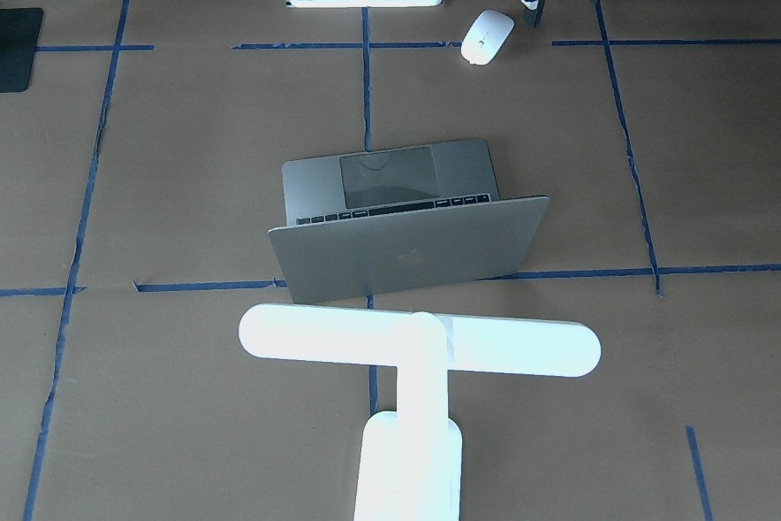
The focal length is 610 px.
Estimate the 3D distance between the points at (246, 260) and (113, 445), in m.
0.272
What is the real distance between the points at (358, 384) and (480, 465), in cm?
18.0
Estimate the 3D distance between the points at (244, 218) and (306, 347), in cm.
44.1
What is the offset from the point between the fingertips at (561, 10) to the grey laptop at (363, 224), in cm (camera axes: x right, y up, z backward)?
-22.3, -24.4, 5.3
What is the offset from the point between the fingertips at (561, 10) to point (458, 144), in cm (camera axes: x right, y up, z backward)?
-10.2, -13.2, -22.0
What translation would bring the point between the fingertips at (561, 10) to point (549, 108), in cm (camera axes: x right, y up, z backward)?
4.7, -6.9, -26.6
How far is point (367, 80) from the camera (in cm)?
96.9
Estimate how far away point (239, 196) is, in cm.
88.0
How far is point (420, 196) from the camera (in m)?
0.880
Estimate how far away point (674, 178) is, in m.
0.925
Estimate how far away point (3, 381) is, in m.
0.761
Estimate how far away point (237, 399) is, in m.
0.764
